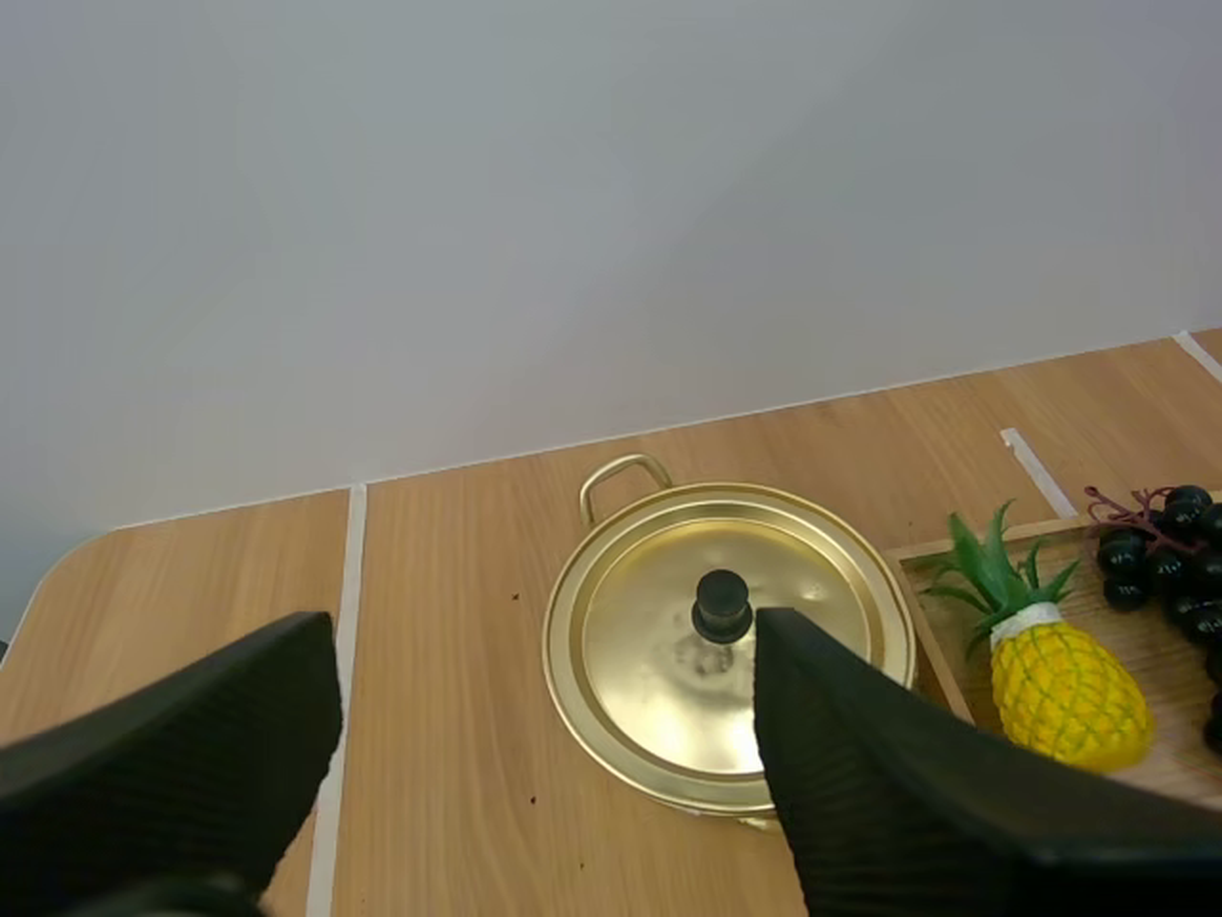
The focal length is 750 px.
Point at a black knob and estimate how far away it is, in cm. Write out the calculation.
Position in the image: (722, 604)
Opposite edges: (722, 570), (722, 644)
Apparent size = 644 - 570 = 74 px
True size ≈ 3.5 cm
Distance from the camera = focal length * true size / apparent size = 750 * 3.5 / 74 = 35.5 cm
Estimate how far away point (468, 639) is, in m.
0.44
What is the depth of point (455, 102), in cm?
34.8
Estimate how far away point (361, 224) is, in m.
0.39
